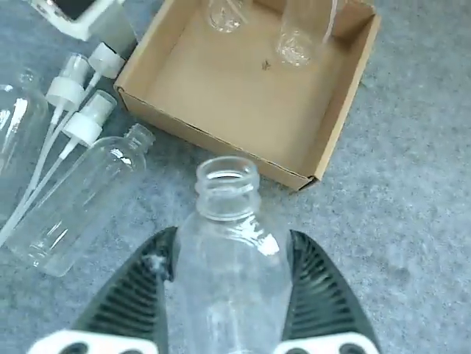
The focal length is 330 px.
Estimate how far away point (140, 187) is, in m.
0.249
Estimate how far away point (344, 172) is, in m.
0.270
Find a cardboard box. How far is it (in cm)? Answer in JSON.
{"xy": [218, 90], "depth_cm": 27.6}
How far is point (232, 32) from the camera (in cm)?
29.1
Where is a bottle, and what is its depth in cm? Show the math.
Location: (46, 239)
Edges: (29, 263), (143, 127)
Size in the image = √((143 - 29)² + (263 - 127)²) = 177 px
Actual size ≈ 12.4 cm
Depth = focal length · actual size / size in the image = 330 · 12.4 / 177 = 23.1 cm
